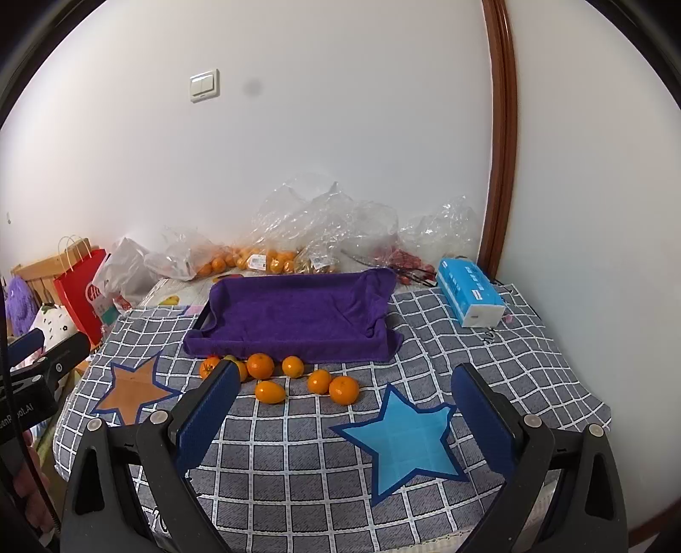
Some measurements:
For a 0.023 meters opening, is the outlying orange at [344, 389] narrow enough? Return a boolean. false
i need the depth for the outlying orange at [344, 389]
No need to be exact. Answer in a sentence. The camera is separated from the outlying orange at [344, 389] by 13 inches.
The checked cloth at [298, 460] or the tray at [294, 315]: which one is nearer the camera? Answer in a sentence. For the checked cloth at [298, 460] versus the tray at [294, 315], closer to the camera is the checked cloth.
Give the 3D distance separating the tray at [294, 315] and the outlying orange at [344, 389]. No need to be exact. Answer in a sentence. The Euclidean distance from the tray at [294, 315] to the outlying orange at [344, 389] measures 8 inches.
